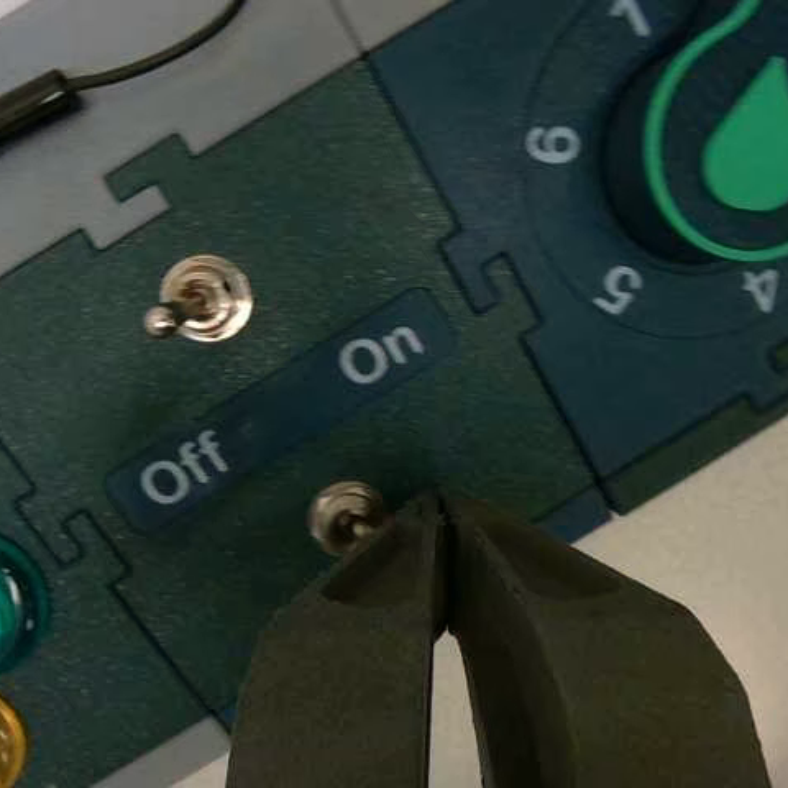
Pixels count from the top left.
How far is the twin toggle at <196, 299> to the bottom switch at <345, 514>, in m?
0.051
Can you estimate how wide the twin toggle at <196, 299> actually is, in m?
0.017
